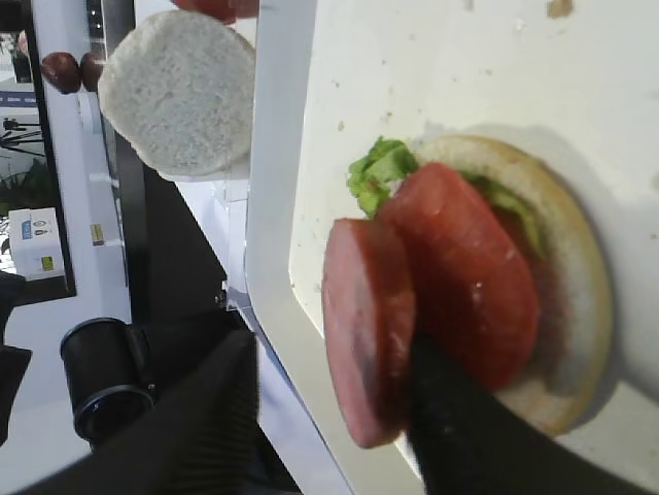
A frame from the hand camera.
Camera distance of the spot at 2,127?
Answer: About 339.5 centimetres
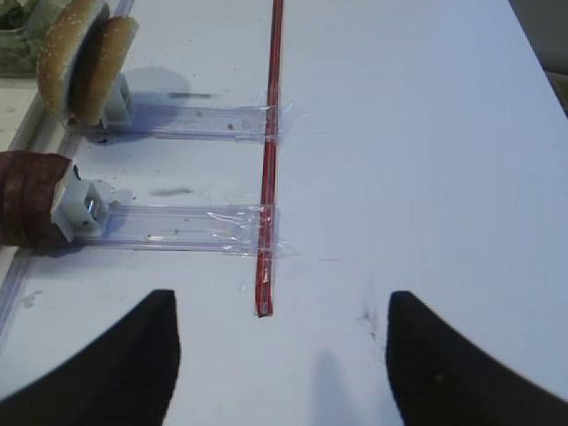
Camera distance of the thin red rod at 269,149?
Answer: About 38.2 centimetres
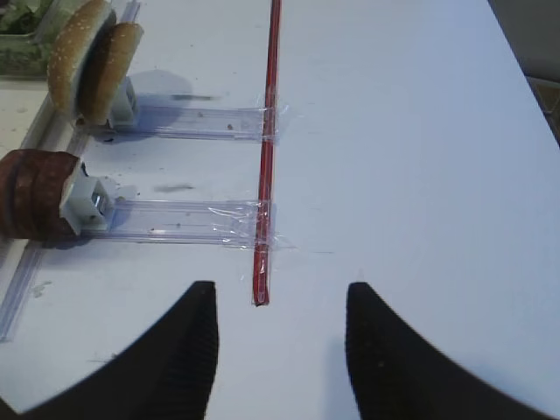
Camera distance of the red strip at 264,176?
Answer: About 36.5 centimetres
